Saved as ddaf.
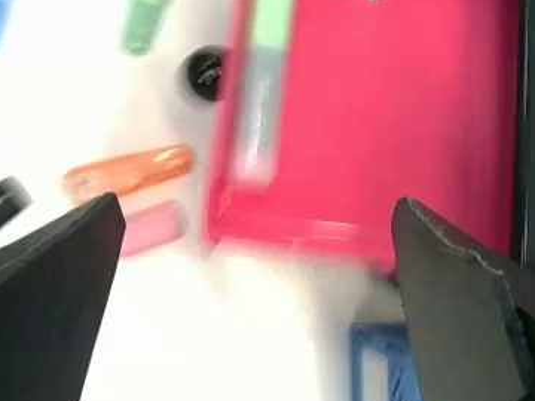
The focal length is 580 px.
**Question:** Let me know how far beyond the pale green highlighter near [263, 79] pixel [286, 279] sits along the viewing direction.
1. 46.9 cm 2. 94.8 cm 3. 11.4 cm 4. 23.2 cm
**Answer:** 3. 11.4 cm

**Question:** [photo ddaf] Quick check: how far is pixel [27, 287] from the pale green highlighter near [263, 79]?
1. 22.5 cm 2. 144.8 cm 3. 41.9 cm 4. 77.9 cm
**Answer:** 1. 22.5 cm

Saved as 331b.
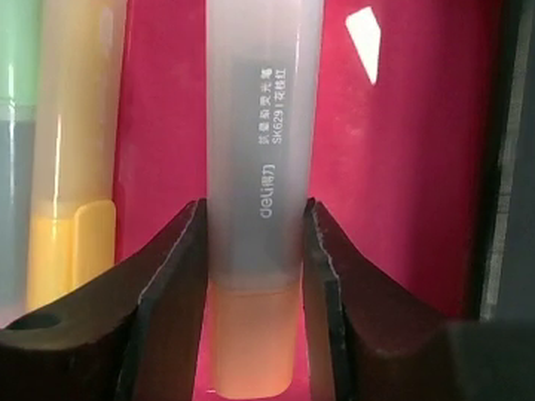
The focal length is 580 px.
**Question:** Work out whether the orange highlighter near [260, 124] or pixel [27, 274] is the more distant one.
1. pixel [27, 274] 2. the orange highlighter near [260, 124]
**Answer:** 1. pixel [27, 274]

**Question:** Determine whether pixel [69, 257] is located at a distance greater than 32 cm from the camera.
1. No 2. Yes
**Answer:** 1. No

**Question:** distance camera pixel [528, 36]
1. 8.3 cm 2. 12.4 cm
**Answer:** 2. 12.4 cm

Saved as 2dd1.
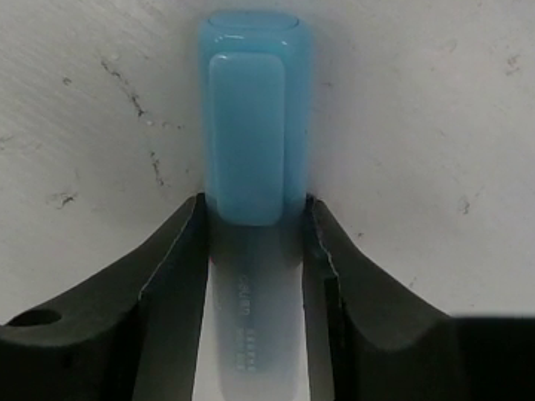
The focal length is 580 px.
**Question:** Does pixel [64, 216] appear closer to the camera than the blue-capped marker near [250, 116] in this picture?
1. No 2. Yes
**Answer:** 1. No

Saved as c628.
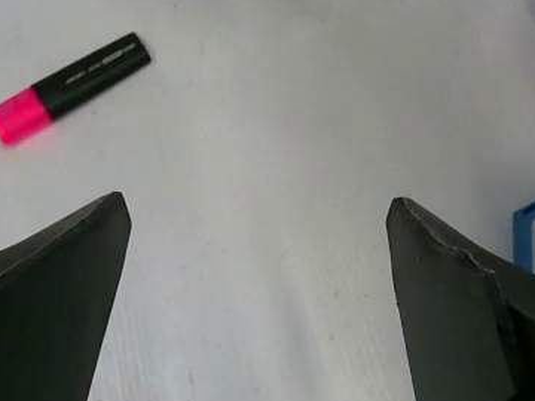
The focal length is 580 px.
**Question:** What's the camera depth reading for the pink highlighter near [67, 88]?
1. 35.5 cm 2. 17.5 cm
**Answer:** 1. 35.5 cm

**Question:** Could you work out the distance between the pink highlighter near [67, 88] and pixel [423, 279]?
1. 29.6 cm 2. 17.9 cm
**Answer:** 1. 29.6 cm

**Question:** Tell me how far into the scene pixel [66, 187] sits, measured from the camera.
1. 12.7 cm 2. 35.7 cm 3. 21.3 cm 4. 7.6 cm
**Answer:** 2. 35.7 cm

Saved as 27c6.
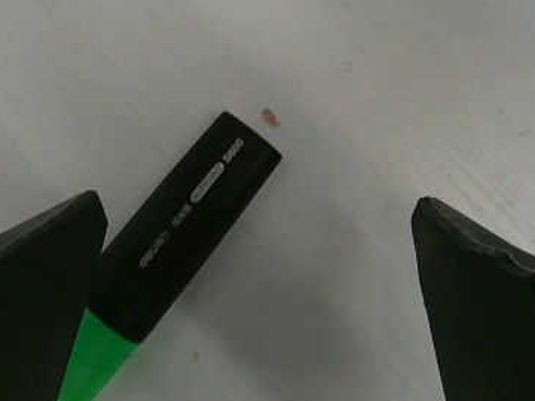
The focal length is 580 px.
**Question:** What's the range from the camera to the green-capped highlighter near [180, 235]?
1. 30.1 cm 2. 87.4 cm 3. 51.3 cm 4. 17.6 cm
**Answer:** 4. 17.6 cm

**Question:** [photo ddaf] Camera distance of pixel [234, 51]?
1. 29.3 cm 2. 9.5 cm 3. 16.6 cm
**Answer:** 1. 29.3 cm

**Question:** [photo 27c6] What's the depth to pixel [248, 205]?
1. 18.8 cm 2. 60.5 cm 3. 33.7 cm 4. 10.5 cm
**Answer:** 1. 18.8 cm

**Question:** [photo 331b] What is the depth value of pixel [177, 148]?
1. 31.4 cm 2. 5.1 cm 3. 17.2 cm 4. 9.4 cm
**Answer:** 3. 17.2 cm

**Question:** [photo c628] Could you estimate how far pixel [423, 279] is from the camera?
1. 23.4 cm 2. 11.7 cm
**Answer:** 2. 11.7 cm

